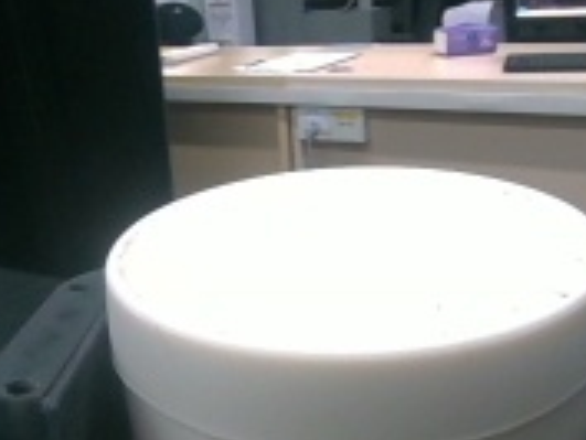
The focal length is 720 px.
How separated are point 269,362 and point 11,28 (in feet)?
4.712

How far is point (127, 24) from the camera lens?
1407 millimetres

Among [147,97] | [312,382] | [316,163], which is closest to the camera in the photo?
[312,382]

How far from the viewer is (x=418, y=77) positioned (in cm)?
157.9

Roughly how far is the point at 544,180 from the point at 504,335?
59.54 inches

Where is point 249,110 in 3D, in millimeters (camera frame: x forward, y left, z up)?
(1810, 107, 268)

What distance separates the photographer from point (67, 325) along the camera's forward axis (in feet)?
0.272

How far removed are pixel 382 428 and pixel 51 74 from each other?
1490 mm

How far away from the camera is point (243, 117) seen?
182.9 centimetres

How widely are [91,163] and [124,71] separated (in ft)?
0.695

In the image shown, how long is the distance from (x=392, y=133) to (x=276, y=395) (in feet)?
5.255

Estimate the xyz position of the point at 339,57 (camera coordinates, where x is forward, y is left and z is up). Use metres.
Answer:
(2.001, -0.126, 0.439)

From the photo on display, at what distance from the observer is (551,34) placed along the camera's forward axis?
1.850 metres

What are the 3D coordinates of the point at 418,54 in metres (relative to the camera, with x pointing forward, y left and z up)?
(1.949, -0.333, 0.436)

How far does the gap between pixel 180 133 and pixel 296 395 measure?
1.928 m

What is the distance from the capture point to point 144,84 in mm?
1461

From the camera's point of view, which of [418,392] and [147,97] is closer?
[418,392]

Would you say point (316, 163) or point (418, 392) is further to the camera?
point (316, 163)

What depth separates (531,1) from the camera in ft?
5.864

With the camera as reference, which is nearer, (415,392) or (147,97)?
(415,392)

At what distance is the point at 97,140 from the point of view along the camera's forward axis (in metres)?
1.498

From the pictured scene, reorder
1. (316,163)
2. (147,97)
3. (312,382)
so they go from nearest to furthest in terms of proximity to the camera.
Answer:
(312,382) → (147,97) → (316,163)

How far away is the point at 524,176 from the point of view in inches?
59.31
